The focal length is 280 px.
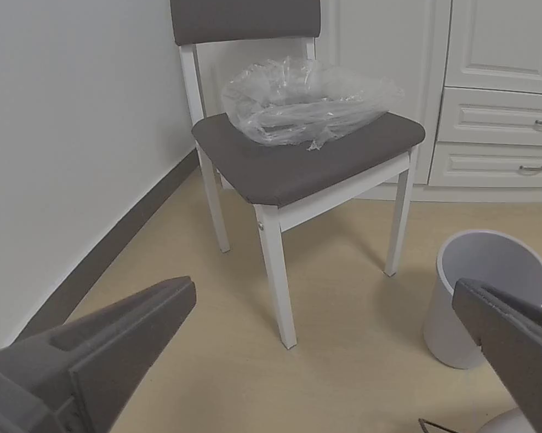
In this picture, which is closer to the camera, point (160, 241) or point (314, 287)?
point (314, 287)

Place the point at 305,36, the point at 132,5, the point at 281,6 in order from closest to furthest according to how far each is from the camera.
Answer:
the point at 281,6 → the point at 305,36 → the point at 132,5

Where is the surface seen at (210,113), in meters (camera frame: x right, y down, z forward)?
(-0.219, -0.346, 0.939)

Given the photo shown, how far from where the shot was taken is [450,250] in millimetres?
514

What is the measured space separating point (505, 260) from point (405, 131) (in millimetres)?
365

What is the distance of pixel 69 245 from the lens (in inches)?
29.31

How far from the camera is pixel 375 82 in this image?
21.98 inches

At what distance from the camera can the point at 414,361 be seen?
1.840 ft

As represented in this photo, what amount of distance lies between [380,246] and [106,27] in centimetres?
108.2

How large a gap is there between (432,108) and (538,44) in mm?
409

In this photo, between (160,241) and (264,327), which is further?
(160,241)

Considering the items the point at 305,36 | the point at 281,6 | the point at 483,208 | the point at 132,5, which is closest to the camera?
the point at 281,6

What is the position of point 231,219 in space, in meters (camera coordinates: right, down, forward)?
(-0.140, 0.011, 1.027)

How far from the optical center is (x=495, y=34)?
0.53 meters

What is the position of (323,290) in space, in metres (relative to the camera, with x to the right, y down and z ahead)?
(0.132, 0.199, 0.752)

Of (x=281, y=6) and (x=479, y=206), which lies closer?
(x=281, y=6)

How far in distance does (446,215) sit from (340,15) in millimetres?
764

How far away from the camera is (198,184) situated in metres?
1.24

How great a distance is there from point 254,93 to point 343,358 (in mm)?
595

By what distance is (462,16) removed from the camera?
534mm

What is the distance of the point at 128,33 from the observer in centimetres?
78.5

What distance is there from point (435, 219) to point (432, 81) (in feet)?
1.55

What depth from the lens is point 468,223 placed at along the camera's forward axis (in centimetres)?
84.2
